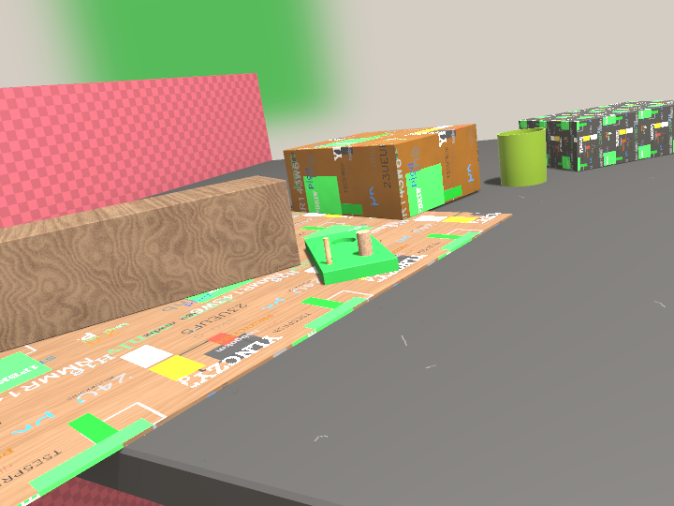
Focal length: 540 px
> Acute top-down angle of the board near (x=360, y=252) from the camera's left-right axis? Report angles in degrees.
79°
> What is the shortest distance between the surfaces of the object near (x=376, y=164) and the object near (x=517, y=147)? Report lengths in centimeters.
3.6 cm
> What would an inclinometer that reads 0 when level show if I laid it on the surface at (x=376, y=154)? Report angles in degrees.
90°
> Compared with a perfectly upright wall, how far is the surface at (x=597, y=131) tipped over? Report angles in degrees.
0°
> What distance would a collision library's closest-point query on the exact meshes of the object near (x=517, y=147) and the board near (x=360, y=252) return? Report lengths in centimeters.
25.3 cm
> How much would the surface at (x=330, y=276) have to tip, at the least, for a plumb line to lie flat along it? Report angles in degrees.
1°
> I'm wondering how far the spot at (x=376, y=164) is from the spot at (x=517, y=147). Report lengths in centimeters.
19.6 cm
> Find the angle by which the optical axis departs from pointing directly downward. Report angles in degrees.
74°
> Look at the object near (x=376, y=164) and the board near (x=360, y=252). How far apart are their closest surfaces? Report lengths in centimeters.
7.0 cm
